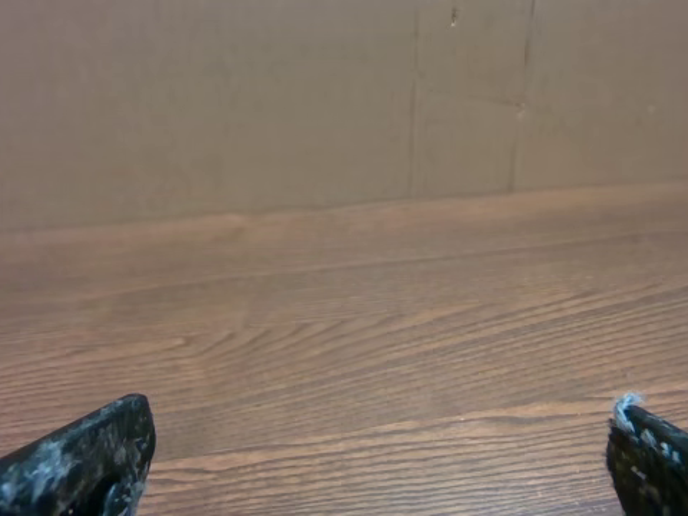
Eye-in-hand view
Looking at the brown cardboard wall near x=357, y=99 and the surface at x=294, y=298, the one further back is the brown cardboard wall near x=357, y=99.
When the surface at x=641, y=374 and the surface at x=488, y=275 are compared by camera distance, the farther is the surface at x=488, y=275.
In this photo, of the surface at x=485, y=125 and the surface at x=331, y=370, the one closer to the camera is the surface at x=331, y=370.
